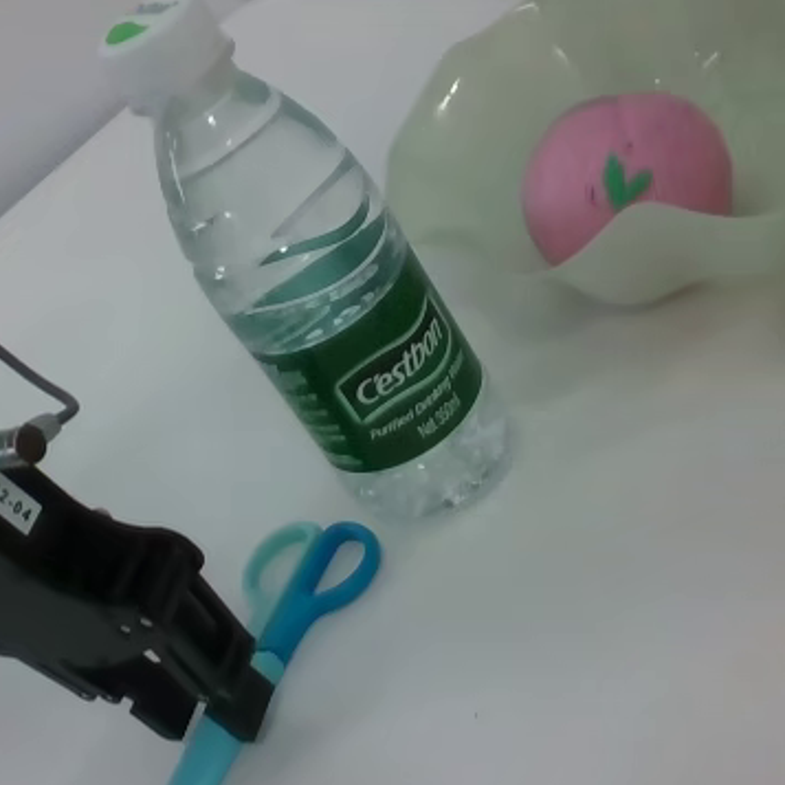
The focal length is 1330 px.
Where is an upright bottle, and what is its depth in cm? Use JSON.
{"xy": [313, 282], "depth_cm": 36.1}
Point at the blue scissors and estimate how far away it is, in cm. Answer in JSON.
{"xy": [260, 656], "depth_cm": 41.2}
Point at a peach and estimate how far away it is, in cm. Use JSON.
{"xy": [629, 170], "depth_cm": 43.0}
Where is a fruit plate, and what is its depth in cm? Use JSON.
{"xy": [478, 117], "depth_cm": 53.3}
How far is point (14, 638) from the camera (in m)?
0.342
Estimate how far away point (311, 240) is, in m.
0.356
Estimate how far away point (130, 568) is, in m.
0.333
